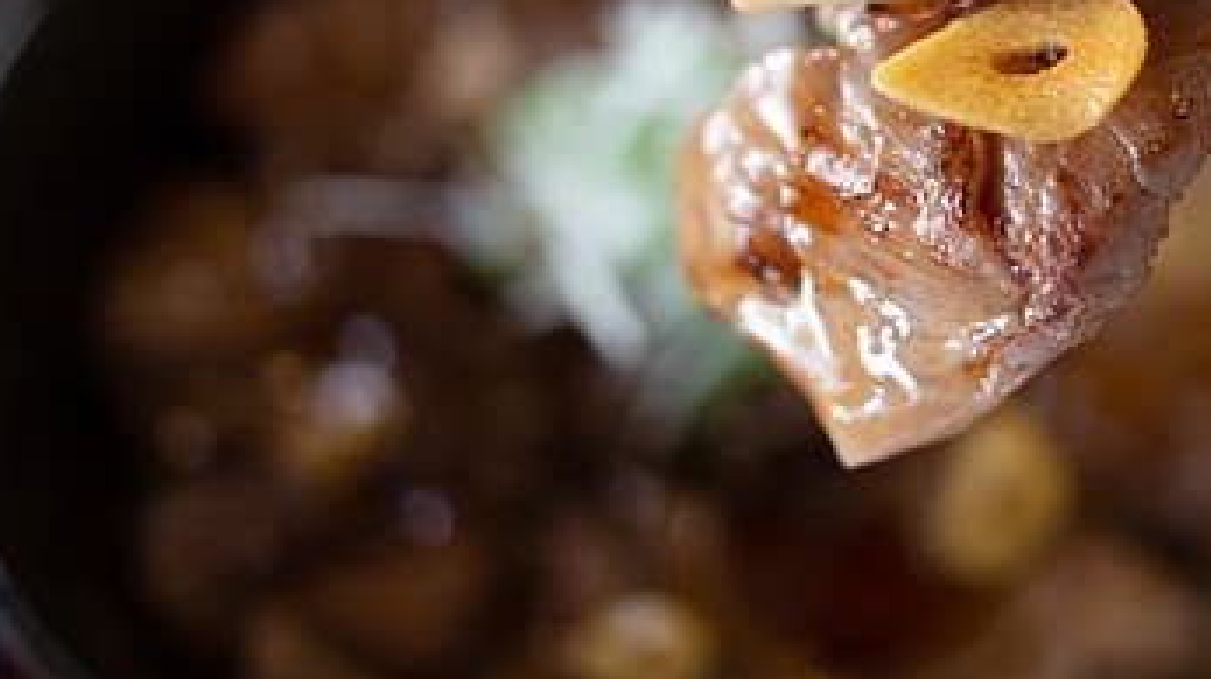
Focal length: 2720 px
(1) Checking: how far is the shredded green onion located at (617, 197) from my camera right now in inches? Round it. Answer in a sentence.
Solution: The depth at the shredded green onion located at (617, 197) is 11 inches.
